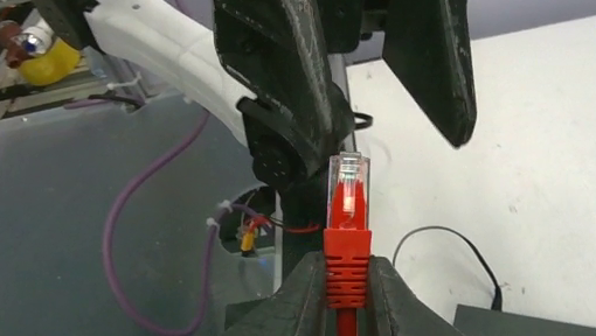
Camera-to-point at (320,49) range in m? roughly 0.150 m
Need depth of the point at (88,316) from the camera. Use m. roughly 0.500 m
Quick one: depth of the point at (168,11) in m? roughly 0.481 m
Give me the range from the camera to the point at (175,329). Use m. roughly 0.460 m
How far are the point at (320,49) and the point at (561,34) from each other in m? roughly 0.584 m
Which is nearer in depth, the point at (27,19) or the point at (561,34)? the point at (561,34)
